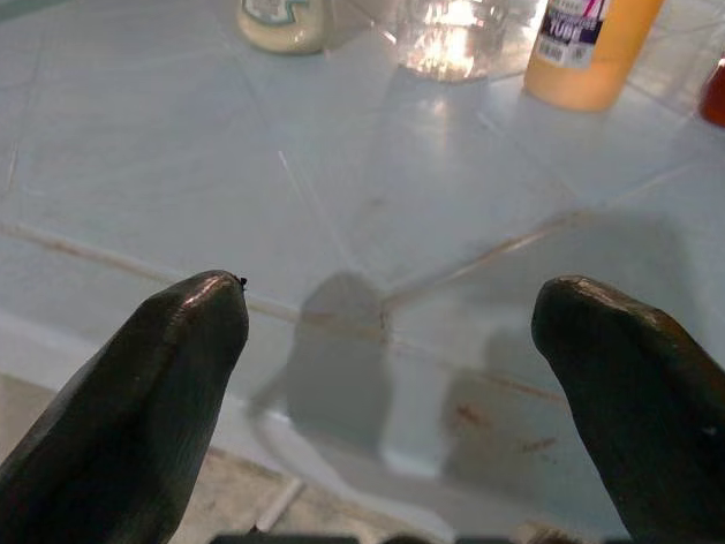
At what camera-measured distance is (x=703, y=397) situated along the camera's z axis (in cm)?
6.1

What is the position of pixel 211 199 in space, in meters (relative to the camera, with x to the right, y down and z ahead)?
(-0.060, -0.029, 0.187)

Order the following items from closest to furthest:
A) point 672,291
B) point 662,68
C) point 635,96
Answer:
point 672,291
point 635,96
point 662,68

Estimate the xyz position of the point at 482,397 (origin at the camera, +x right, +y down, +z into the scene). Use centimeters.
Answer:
(3.4, 3.5, 13.2)

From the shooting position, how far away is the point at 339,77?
27.6 centimetres

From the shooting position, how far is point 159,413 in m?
0.064

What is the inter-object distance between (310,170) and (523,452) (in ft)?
0.461

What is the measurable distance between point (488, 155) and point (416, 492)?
0.159 metres

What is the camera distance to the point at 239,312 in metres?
0.099

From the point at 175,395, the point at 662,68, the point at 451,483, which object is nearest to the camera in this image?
the point at 175,395

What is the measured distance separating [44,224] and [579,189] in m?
0.218

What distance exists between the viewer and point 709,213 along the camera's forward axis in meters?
0.199

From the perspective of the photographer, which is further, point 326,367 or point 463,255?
point 463,255

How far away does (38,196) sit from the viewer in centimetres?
18.4

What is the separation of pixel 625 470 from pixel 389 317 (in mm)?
85

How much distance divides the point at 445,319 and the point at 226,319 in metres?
0.080

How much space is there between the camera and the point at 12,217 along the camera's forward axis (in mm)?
175

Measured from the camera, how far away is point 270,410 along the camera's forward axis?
0.127 metres

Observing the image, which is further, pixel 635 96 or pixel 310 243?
pixel 635 96

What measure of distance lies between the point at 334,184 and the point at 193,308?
129mm

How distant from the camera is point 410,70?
28.3 cm

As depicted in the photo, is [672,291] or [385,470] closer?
[385,470]

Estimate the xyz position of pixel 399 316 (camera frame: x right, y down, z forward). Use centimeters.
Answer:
(1.2, 1.4, 15.1)
